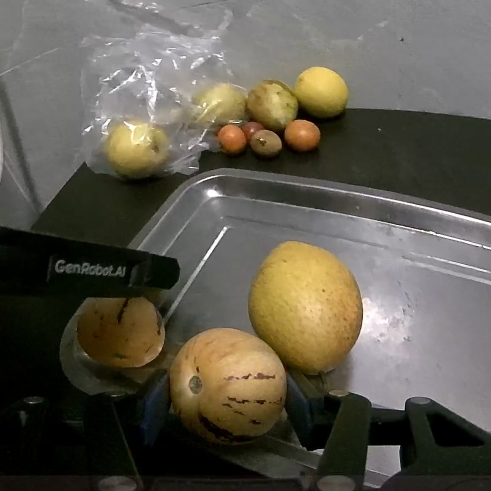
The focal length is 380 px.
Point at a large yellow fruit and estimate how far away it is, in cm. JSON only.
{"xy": [304, 298], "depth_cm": 16.3}
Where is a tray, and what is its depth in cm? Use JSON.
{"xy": [474, 321], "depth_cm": 18.5}
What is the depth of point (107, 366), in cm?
20.9
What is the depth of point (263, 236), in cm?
26.2
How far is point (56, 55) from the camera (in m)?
0.38
